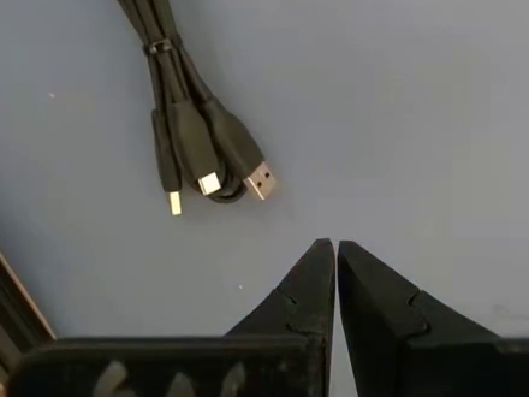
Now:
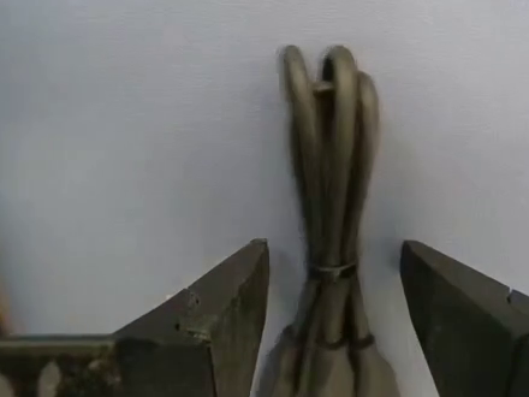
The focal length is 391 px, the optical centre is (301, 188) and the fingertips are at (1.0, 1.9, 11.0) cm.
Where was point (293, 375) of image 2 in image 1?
[167, 133]
